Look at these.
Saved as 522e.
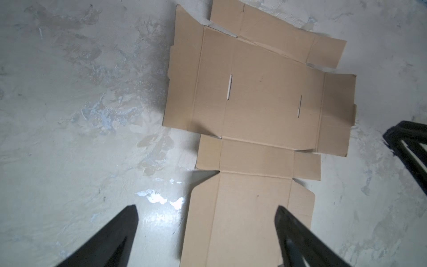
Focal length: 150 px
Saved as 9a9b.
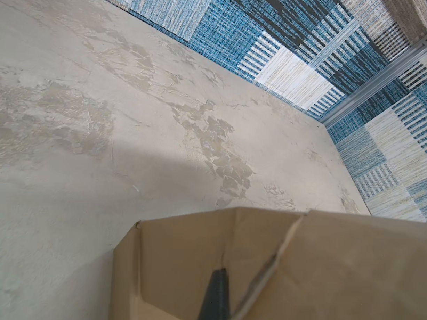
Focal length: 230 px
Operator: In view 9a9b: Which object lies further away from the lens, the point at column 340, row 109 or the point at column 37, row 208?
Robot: The point at column 340, row 109.
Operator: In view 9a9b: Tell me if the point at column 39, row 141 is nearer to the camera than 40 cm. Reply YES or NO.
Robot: YES.
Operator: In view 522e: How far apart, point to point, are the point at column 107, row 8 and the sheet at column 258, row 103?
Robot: Around 24.8 cm.
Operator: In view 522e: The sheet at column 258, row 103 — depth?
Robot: Around 25.5 cm.
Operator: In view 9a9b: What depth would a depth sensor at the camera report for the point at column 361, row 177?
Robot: Around 70.7 cm.
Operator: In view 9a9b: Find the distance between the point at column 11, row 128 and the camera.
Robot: Around 21.9 cm.
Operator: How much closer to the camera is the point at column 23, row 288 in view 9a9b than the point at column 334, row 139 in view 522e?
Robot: 12.4 cm.
